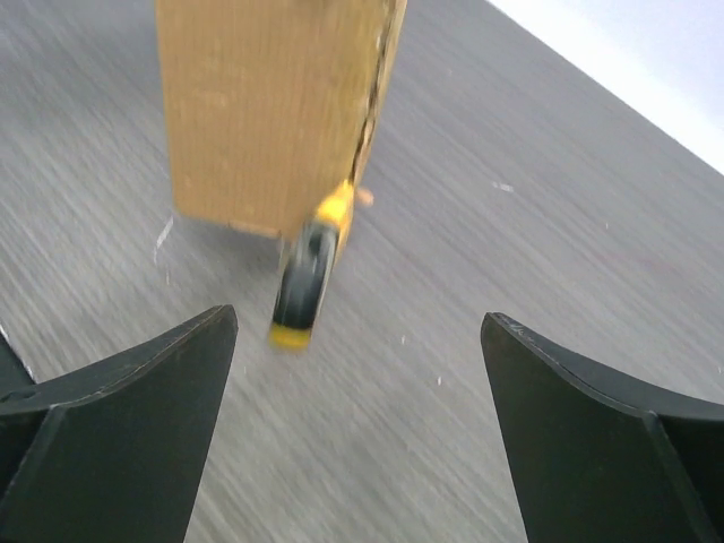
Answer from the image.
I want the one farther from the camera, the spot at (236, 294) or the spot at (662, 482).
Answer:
That would be the spot at (236, 294).
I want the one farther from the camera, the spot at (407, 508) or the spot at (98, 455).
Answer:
That would be the spot at (407, 508).
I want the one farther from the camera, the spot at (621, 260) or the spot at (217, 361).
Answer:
That would be the spot at (621, 260).
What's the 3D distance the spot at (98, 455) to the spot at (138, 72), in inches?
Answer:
roughly 14.5 in
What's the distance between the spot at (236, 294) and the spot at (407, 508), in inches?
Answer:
It's about 6.2 in.
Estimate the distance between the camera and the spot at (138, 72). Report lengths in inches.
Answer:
About 14.1 in from the camera.
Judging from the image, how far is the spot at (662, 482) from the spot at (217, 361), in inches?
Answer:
That's roughly 4.5 in.
